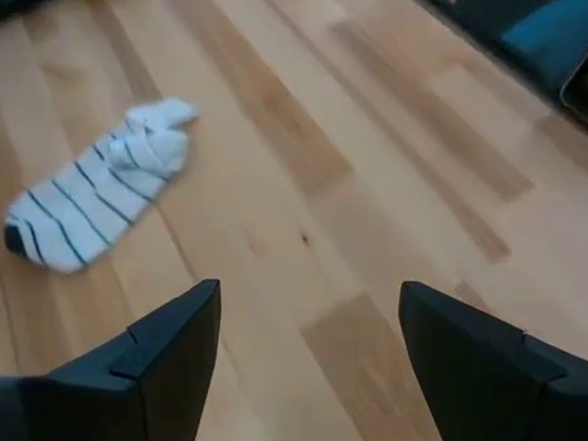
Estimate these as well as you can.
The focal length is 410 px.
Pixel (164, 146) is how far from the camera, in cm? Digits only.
29.6

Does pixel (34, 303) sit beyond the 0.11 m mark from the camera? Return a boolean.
True

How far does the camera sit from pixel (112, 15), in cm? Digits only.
39.6

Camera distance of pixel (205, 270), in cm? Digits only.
26.6

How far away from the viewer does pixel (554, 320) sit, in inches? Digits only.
9.1

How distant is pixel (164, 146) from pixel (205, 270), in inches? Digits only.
3.9

